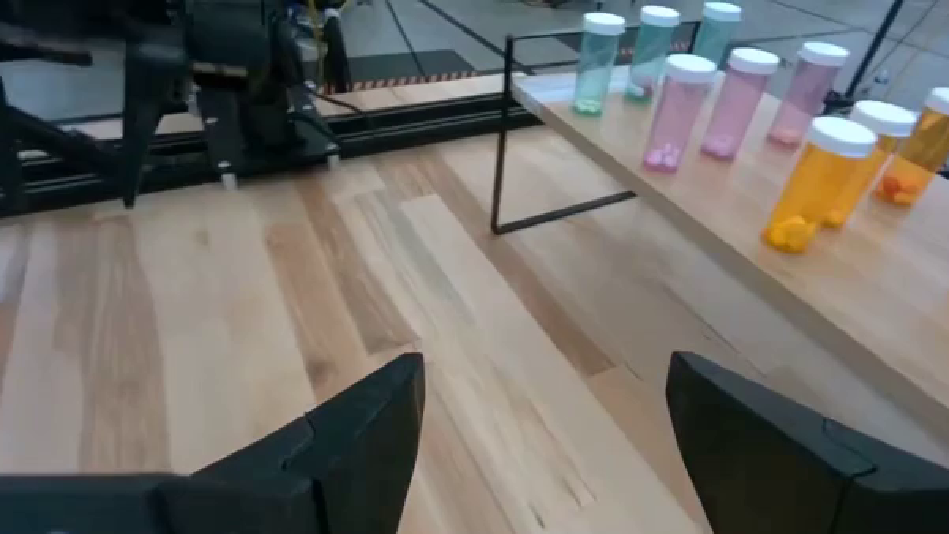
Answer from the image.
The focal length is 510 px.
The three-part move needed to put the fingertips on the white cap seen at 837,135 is 139 mm to the right, 40 mm up and 137 mm forward.
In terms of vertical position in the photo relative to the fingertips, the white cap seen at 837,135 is further up.
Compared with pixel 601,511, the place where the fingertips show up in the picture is higher.
